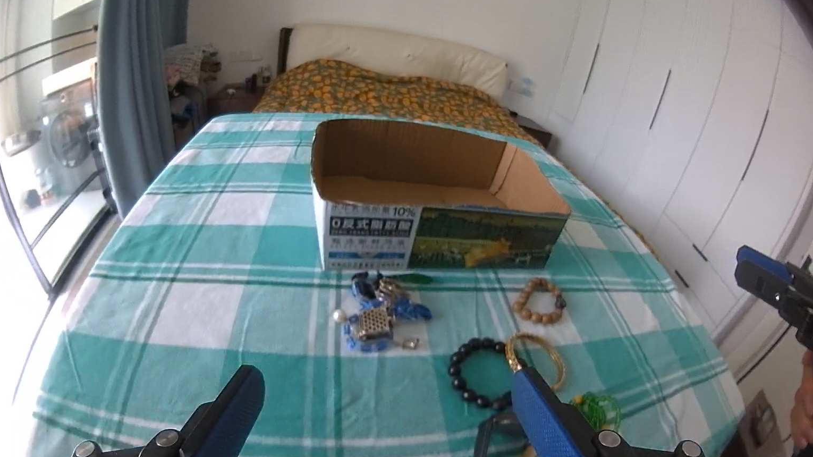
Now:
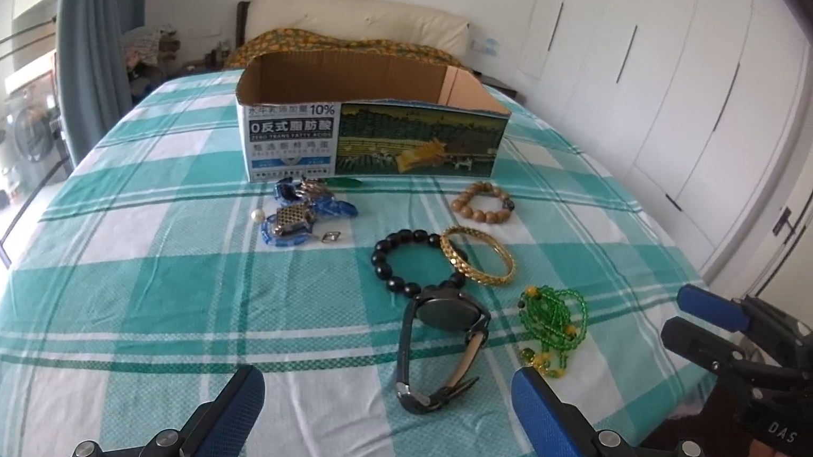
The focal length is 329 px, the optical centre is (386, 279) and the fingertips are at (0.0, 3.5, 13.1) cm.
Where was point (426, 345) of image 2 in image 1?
[491, 450]
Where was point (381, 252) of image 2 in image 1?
[457, 364]
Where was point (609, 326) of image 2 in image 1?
[635, 420]
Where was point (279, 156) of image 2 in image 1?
[357, 250]
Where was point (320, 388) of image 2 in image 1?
out of view
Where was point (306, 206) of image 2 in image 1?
[388, 313]
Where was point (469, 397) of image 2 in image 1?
out of view
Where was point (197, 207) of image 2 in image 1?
[274, 296]
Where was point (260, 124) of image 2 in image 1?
[341, 220]
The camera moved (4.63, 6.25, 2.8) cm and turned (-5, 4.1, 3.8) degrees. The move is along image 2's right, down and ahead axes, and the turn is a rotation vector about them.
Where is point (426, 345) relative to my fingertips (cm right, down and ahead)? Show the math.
Match in image 1: (491, 450)
Lens distortion: too large to triangulate
Depth by eye ≈ 20.1 cm
Right of the camera = (x - centre x) * depth / focal length = (426 - 386) * 20.1 / 329 = 2.4 cm
Down from the camera = (y - centre y) * depth / focal length = (345 - 279) * 20.1 / 329 = 4.0 cm
From the fingertips = (right, down, depth) - fingertips = (2.4, 4.0, 20.1) - (0.0, 3.5, 13.1) = (2.4, 0.5, 7.0) cm
Between the fingers? no
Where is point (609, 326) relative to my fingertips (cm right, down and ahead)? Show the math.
Match in image 1: (635, 420)
Lens distortion: too large to triangulate
Depth by eye ≈ 23.6 cm
Right of the camera ≈ 19.4 cm
Down from the camera ≈ 4.1 cm
From the fingertips = (right, down, depth) - fingertips = (19.4, 4.1, 23.6) - (0.0, 3.5, 13.1) = (19.4, 0.6, 10.5) cm
Between the fingers? no
